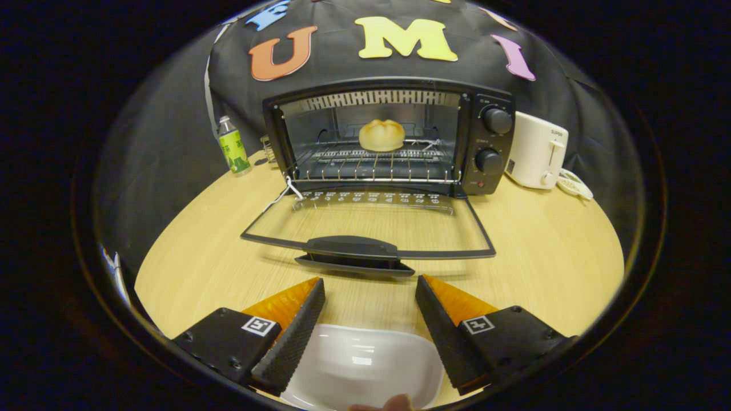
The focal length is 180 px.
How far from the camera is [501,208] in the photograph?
0.806 feet

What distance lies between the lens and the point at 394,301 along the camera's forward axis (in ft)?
0.497

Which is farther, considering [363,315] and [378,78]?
[378,78]

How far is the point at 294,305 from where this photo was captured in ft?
0.313

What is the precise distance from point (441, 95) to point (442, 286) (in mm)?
240

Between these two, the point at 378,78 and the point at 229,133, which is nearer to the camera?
the point at 378,78

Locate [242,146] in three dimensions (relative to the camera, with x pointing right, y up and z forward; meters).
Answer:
(-0.347, 0.190, 0.378)

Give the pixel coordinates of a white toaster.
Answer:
[537,149]

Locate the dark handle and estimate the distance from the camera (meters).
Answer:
(354, 251), 0.142 meters

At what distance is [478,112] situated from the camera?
161 millimetres

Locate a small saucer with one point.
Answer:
[574,185]

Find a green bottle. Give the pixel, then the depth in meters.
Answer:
(233,146), 0.351 meters

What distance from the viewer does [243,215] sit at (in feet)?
0.878

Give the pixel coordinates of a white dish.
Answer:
(365, 365)

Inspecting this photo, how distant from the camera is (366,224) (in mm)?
236

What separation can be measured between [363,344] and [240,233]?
0.813ft

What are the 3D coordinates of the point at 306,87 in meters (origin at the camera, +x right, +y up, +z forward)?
(-0.081, 0.176, 0.173)

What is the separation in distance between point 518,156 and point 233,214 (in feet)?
1.803

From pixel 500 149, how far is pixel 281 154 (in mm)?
317

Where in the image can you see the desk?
(542,251)

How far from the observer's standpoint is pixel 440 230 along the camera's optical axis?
220 millimetres

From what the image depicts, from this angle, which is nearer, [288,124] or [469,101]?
[469,101]

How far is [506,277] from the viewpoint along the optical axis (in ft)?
0.500
